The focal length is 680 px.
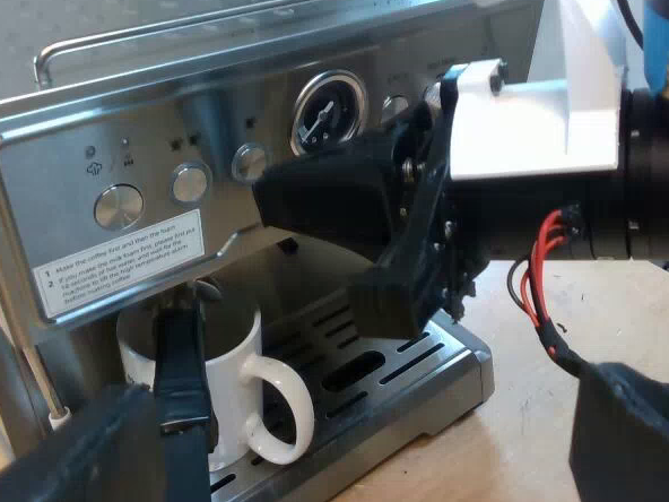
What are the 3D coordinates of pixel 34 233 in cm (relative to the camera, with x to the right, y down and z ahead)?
(-10.6, -0.6, 24.6)

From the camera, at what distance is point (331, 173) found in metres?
0.249

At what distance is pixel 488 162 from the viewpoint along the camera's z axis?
8.33 inches

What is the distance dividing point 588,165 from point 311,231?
0.109m

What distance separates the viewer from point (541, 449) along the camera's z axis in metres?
0.516

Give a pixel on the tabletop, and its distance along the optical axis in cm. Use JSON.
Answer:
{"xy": [506, 458], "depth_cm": 50.8}

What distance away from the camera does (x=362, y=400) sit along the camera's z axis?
18.61 inches

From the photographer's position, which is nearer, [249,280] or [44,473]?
[44,473]

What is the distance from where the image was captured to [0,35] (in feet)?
0.870

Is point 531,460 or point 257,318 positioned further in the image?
point 531,460

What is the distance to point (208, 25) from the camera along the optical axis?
274mm

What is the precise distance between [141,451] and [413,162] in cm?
15.9

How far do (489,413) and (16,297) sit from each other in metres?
0.392

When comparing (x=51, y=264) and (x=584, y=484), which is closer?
(x=584, y=484)

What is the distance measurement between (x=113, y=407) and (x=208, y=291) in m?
0.296

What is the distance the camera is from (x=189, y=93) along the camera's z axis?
26.1 centimetres

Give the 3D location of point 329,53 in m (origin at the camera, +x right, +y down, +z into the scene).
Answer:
(-0.002, -0.084, 0.296)

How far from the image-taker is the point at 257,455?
0.431 metres

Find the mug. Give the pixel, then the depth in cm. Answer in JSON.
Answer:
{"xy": [241, 379], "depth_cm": 38.5}

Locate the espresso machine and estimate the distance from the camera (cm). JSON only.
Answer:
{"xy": [145, 198], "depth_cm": 26.9}
